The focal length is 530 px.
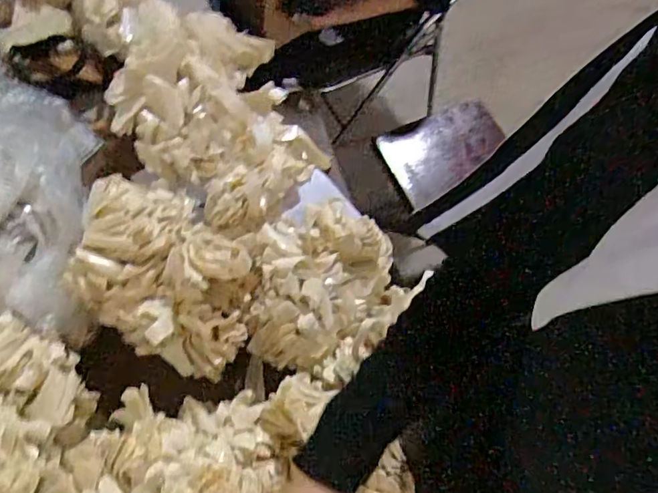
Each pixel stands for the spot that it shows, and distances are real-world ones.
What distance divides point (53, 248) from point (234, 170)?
261 mm

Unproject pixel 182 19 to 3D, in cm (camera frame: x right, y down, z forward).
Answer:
(-24.1, -37.6, 87.5)

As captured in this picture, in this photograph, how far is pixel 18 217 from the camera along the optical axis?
70.3 centimetres

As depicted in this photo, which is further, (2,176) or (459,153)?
(459,153)

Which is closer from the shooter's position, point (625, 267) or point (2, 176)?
point (625, 267)

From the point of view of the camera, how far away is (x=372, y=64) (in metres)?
1.424

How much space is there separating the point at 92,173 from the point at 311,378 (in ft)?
1.625

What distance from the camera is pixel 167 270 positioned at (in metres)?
0.723

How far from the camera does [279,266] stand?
0.687m

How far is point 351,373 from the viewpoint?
0.644 metres

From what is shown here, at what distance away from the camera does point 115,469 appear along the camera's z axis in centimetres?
58.3

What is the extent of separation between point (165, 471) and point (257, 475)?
4.13 inches

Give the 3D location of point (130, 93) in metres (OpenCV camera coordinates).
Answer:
(-0.304, -0.235, 0.810)

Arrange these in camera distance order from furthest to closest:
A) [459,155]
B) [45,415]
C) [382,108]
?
1. [382,108]
2. [459,155]
3. [45,415]

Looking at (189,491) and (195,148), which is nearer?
(189,491)

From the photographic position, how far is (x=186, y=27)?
0.857m

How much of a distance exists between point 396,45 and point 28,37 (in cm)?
85.4

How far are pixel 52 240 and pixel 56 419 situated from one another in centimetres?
23.2

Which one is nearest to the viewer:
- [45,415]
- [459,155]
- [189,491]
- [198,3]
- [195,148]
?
[189,491]

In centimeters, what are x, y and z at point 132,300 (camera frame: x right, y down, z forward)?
(-25.6, 7.1, 68.8)

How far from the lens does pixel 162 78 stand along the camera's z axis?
0.827 meters

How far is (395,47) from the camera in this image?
54.58 inches

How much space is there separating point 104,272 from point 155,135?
251mm
